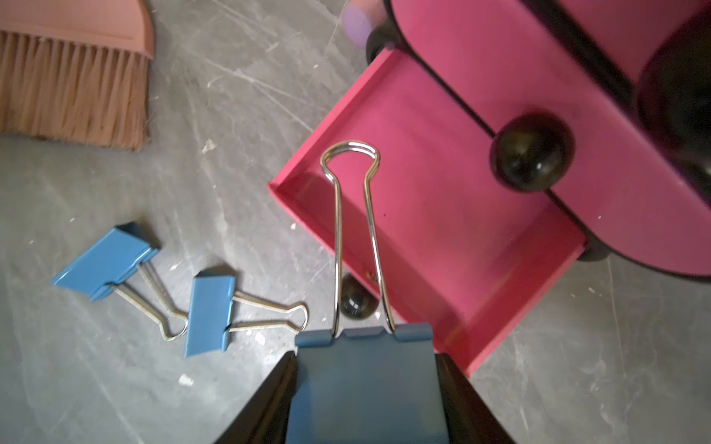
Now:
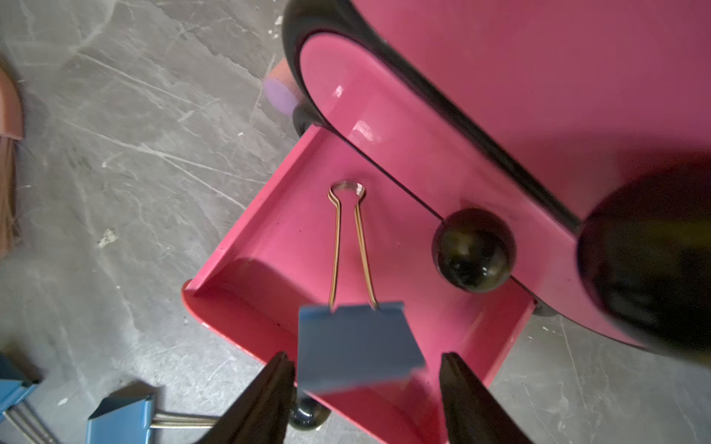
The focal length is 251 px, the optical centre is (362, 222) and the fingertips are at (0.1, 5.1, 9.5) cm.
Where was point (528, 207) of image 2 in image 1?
[597, 99]
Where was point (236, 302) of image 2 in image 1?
[303, 210]
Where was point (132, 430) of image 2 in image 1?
[220, 296]
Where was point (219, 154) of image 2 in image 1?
[296, 83]
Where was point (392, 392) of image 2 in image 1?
[426, 312]
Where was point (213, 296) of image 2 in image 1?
[288, 197]
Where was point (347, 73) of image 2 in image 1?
out of view
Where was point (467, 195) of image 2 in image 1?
[530, 99]
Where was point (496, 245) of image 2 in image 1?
[555, 142]
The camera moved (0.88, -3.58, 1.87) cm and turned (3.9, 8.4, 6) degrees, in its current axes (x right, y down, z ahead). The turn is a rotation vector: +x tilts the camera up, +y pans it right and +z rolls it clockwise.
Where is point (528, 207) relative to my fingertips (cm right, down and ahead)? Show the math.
Match in image 1: (597, 99)
Lens distortion: small
Corrected for the turn = (597, 99) rotated by (-3.9, -8.4, -6) degrees = (520, 113)
Disparity in y = 113 − 207 = -94 px
Pixels from centre = 113 − 222 = -109 px
Depth = (focal length × move down − pixels from centre × move ahead) ÷ disparity = (251 × (-3.58) − (-109) × 1.87) ÷ (-94) = (-898.58 − (-203.83)) ÷ (-94) = -694.75 ÷ (-94) = 7.4 cm
Right of the camera = (x − centre x) × depth ÷ focal length = (528 − 362) × 7.4 ÷ 251 = 4.9 cm
Down from the camera = (y − centre y) × depth ÷ focal length = (207 − 222) × 7.4 ÷ 251 = -0.4 cm
Offset = (right, down, depth) − fingertips = (4.9, -0.4, 7.4) − (0.1, 5.1, 9.5) = (4.8, -5.5, -2.1) cm
If I closed now, would that point be between the fingertips? no
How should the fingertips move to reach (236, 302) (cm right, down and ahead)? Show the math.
Match in image 1: (303, 210)
Lens distortion: small, but non-square pixels can throw off triangulation
Depth ≈ 14.9 cm
Right of the camera ≈ -7.5 cm
Down from the camera ≈ 4.4 cm
Offset = (right, down, depth) − fingertips = (-7.5, 4.4, 14.9) − (0.1, 5.1, 9.5) = (-7.6, -0.7, 5.4) cm
If I closed now, would that point be between the fingertips? no
